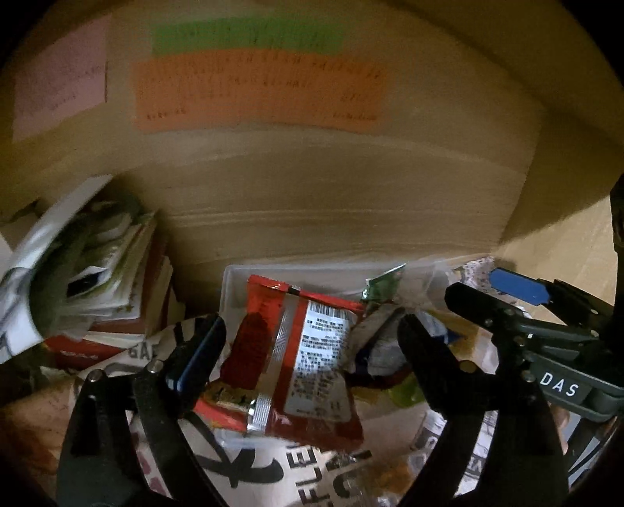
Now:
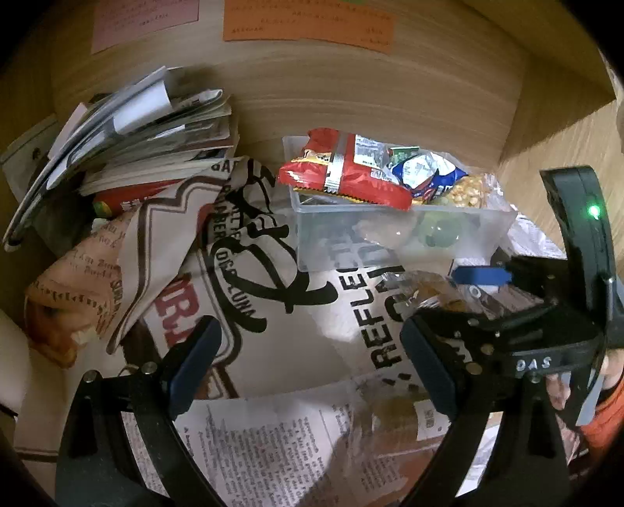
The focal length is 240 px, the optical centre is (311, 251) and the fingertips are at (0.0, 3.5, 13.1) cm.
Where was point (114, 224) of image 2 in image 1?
[56, 395]
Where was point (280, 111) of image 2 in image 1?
[222, 227]
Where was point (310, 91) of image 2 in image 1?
[259, 201]
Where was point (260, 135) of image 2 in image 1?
[199, 256]
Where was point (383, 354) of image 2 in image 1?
out of view
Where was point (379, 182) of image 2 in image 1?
[316, 436]
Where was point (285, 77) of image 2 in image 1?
[222, 183]
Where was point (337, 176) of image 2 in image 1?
[263, 422]
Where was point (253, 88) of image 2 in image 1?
[182, 200]
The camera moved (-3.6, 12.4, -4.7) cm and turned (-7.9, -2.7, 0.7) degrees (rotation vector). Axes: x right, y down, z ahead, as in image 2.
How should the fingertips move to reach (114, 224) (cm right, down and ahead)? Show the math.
Match in image 1: (56, 395)
Lens distortion: too large to triangulate
Depth by eye ~ 14.5 cm
Right of the camera ~ -15.9 cm
Down from the camera ~ -2.2 cm
From the fingertips = (right, down, depth) - fingertips = (-15.9, -2.2, 14.5) - (0.0, 3.5, 13.1) = (-15.9, -5.7, 1.4) cm
Would the fingertips close on that exact spot? no
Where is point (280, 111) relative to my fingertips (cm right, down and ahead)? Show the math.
Match in image 1: (222, 227)
Lens distortion: too large to triangulate
Depth by eye ~ 26.1 cm
Right of the camera ~ -3.8 cm
Down from the camera ~ -17.4 cm
From the fingertips = (right, down, depth) - fingertips = (-3.8, -17.4, 26.1) - (0.0, 3.5, 13.1) = (-3.8, -20.9, 13.0) cm
Would the fingertips close on that exact spot? no
